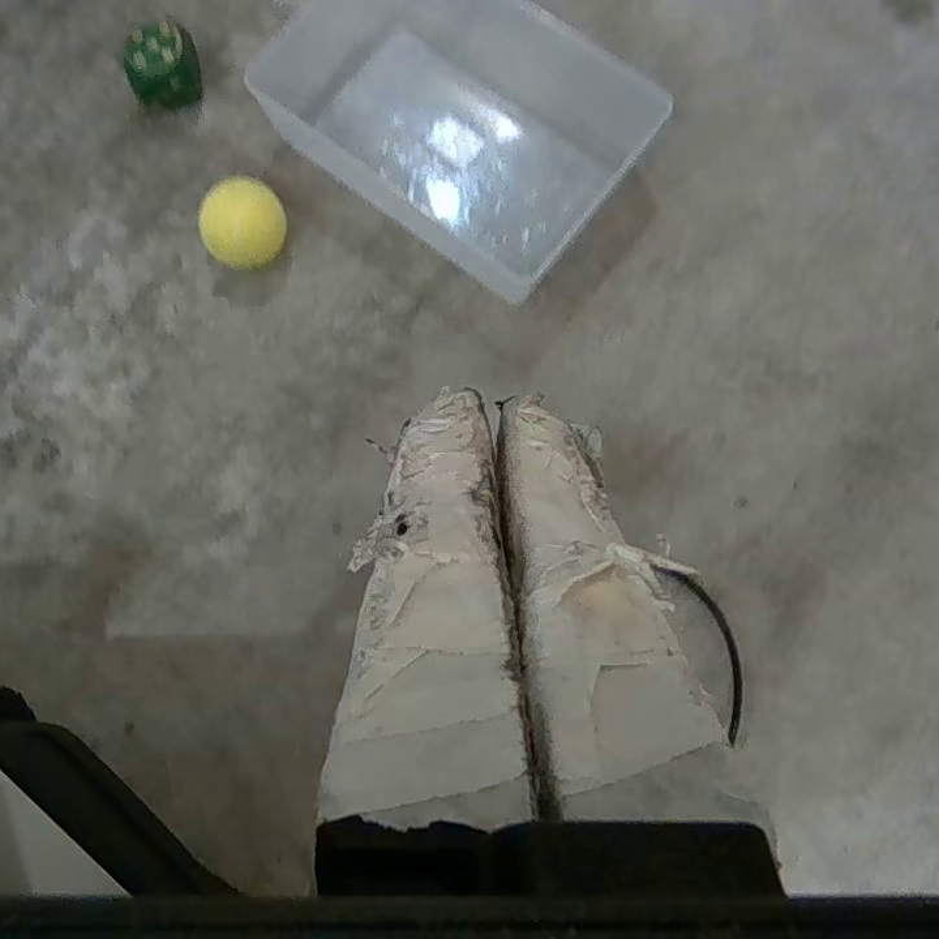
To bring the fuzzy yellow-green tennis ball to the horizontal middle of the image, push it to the right.
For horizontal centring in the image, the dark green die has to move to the right.
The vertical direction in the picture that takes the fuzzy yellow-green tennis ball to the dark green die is up.
